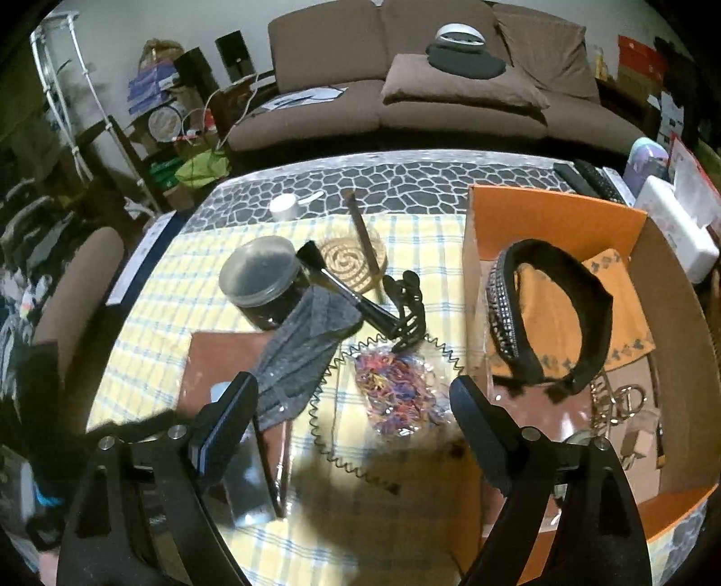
[request] whether the black studded headband at (509, 315) is farther from the viewer than the dark lidded jar at (261, 280)
Reply YES or NO.
[reply] NO
[request] If I drew a straight line from the brown sofa at (405, 90) to the black studded headband at (509, 315), how long would it be? No need to be exact.
[reply] 83 centimetres
[request] Depth check: is the orange cardboard box at (554, 221) in front of the brown sofa at (405, 90) from the camera's point of view? Reply YES or NO.
[reply] YES
[request] Under 60 centimetres from the camera, the woven coaster at (347, 261)? Reply YES or NO.
[reply] YES
[request] Depth reading at the grey cloth at (302, 355)? No need to be exact.
[reply] 23 centimetres
[request] does the wooden stick at (365, 243) exceed 18 centimetres in distance from the camera
Reply YES or NO.
[reply] YES
[request] Tell me the distance between the camera and the black brush at (342, 288). No need to be exact.
[reply] 25 centimetres
[request] how far away is pixel (475, 386) from the camera in this shot
No need to be exact.
[reply] 9 centimetres
